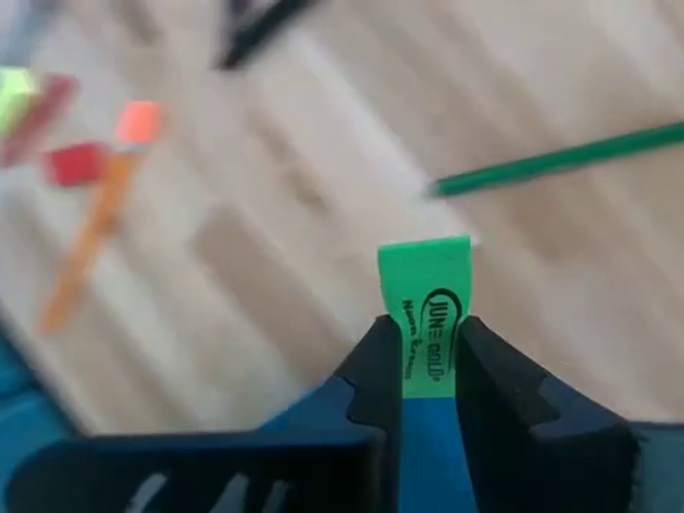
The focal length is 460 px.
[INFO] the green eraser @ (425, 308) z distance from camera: 9.7 cm
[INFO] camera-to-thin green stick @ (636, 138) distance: 16.5 cm
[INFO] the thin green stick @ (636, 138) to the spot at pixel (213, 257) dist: 21.3 cm
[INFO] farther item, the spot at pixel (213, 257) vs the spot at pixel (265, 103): the spot at pixel (213, 257)
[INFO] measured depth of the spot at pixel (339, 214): 22.6 cm
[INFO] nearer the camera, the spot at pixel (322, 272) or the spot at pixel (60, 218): the spot at pixel (322, 272)
